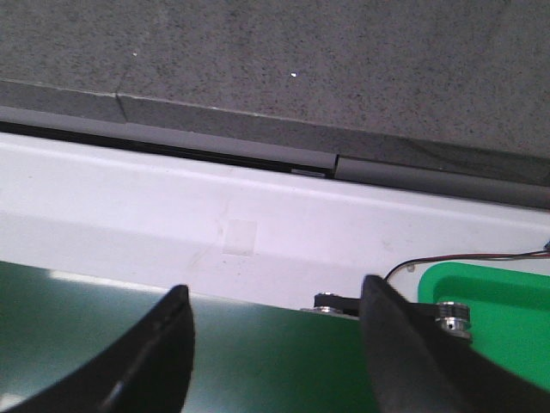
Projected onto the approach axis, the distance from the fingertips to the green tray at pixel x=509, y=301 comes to 24 cm.
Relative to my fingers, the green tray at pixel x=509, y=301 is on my right.
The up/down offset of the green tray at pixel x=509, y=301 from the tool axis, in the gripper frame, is 16 cm down.
